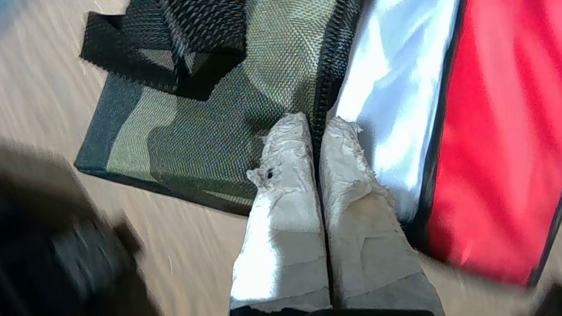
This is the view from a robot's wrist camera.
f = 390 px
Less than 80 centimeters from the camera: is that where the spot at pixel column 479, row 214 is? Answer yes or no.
Yes
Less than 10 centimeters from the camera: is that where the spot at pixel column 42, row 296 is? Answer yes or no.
No
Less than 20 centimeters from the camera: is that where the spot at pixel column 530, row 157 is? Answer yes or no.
No
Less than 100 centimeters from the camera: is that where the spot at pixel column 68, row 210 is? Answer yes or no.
Yes
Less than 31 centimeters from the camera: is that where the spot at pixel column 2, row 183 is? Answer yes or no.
No
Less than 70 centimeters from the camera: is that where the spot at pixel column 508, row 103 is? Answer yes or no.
Yes
